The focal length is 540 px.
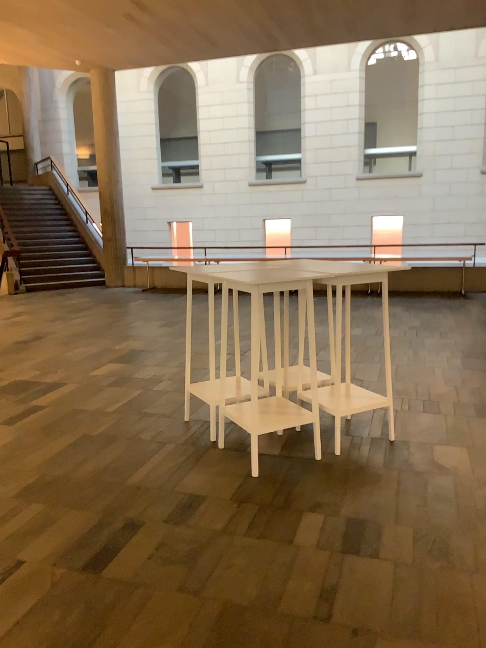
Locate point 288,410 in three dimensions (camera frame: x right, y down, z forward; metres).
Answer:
(0.30, 0.60, 3.46)

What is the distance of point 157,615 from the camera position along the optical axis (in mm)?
2078

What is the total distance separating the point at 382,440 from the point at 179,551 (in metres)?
1.71

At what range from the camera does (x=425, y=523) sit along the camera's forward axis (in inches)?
104

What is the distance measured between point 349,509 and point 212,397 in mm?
1204

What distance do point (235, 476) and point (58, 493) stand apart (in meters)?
1.02

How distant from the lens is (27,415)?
13.8 feet

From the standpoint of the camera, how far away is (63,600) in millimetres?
2162

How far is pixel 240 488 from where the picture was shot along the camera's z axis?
308cm

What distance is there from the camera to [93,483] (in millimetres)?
3135

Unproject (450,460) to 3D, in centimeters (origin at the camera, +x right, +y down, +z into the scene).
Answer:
(128, 88, 330)

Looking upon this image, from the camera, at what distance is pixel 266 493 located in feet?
9.87

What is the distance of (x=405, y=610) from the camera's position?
82.0 inches

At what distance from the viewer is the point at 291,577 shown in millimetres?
2277

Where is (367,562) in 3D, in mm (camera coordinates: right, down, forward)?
(551, 1080, 2369)

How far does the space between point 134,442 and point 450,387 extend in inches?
105

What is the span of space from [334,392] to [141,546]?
1.67m
